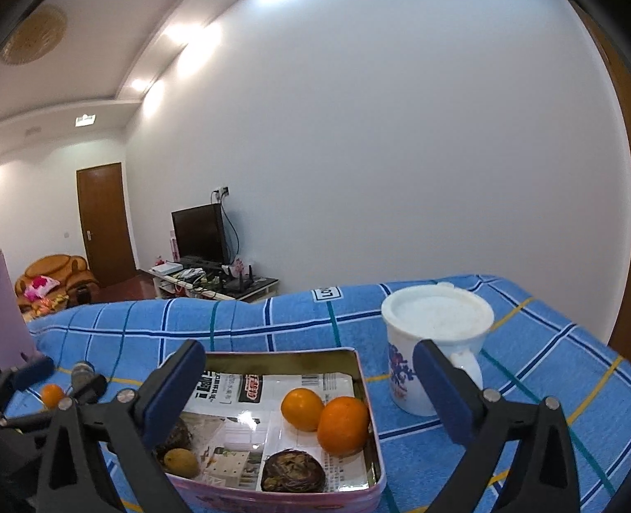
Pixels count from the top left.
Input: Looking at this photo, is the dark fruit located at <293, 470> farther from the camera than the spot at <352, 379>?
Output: No
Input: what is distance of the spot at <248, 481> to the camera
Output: 12.5 centimeters
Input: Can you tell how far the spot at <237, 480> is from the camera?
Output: 12.5 centimeters
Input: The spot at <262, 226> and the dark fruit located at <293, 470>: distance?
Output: 156.9 centimeters
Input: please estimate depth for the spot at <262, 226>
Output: 161.7 centimeters
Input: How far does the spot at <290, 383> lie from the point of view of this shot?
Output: 23.5 centimeters
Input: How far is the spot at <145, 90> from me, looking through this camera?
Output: 236.9 centimeters
